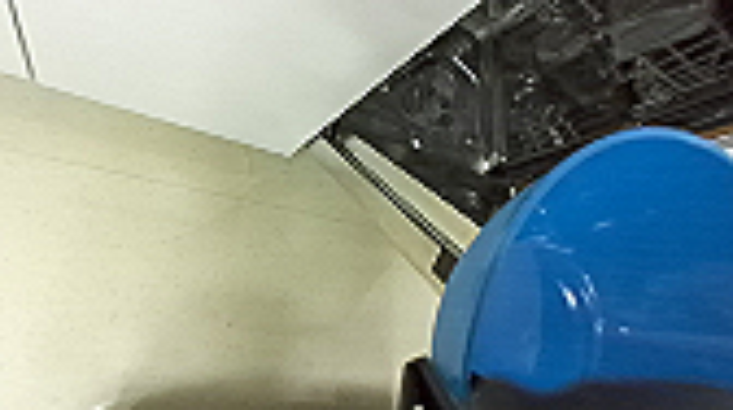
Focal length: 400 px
Prompt: Could you check which is nearer to the camera, the blue bowl at (595, 272) or the spot at pixel (98, 237)?
Response: blue bowl at (595, 272)

Prompt: I'd like the distance from the camera to the floor at (163, 272). Report lengths in inches. Leave out the unit.
Response: 31.3

Prompt: hey which is further back, the spot at pixel (233, 338) or the spot at pixel (565, 272)
Response: spot at pixel (233, 338)

Prompt: How far away from the viewer does the spot at pixel (167, 233) sit (inches)? Leave out the unit.
Response: 32.0

Prompt: What's the range from the camera to the spot at pixel (181, 220) (inches)? Leave out the unit.
Response: 32.7

Prompt: Give me the direct distance from the floor at (163, 272) to the spot at pixel (613, 124). Report lengths in inches. Leave out the unit.
Response: 39.7

Prompt: How far is the spot at pixel (613, 124) from where the picture was taken (inches)? Leave out the unit.
Response: 34.5

